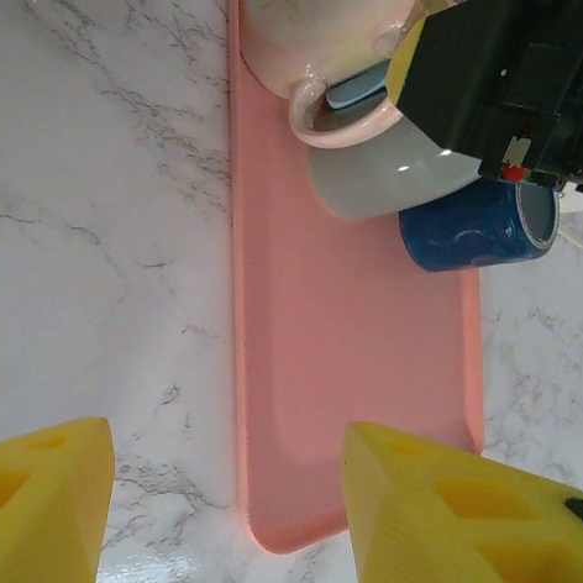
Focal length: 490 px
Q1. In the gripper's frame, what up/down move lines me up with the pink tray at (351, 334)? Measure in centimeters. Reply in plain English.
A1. Shift 12.4 cm down.

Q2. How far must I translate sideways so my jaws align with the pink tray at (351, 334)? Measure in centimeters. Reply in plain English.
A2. It comes to 8.6 cm to the right.

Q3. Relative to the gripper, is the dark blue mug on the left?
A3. no

